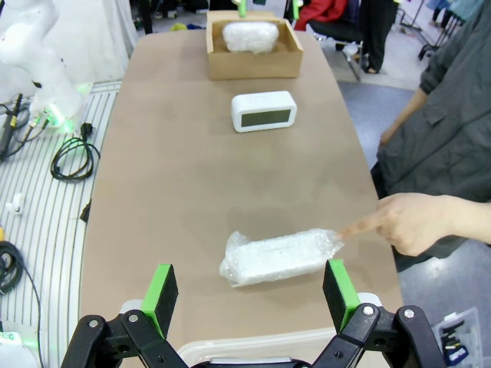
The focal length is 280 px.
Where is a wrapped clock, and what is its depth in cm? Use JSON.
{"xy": [280, 257], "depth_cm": 40.6}
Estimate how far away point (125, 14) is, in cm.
170.2
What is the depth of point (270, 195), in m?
0.542
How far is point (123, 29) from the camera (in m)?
1.766
